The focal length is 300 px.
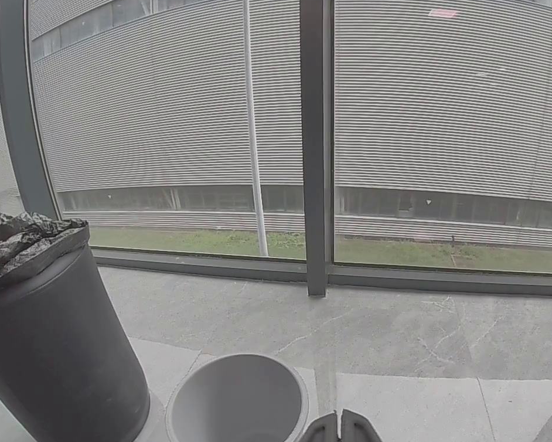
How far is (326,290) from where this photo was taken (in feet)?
3.51

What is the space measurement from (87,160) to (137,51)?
56.0 centimetres

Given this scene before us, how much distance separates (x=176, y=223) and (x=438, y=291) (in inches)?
43.20

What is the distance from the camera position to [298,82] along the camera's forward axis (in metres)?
0.94

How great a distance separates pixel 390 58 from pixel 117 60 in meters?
1.01

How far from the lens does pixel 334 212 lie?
3.499 feet

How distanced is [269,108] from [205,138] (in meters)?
0.27

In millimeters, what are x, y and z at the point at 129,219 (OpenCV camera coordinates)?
(-686, -16, 1389)

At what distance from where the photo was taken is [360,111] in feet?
2.97

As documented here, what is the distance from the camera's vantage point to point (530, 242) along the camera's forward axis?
866 mm

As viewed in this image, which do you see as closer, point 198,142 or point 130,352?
point 130,352

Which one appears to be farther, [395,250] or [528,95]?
[395,250]

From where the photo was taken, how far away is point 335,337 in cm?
84.4

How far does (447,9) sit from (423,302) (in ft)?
3.11

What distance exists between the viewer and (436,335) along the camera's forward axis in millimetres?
778

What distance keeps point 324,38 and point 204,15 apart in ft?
1.49

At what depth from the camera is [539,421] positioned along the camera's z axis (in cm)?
43.8

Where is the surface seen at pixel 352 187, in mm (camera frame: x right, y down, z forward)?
(257, -115, 1010)

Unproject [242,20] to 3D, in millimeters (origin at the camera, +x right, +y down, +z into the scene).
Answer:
(-128, -653, 915)

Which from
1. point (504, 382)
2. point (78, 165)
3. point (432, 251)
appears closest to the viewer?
point (504, 382)

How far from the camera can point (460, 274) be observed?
0.98 metres

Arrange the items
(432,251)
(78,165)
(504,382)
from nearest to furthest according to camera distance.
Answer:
(504,382) → (432,251) → (78,165)
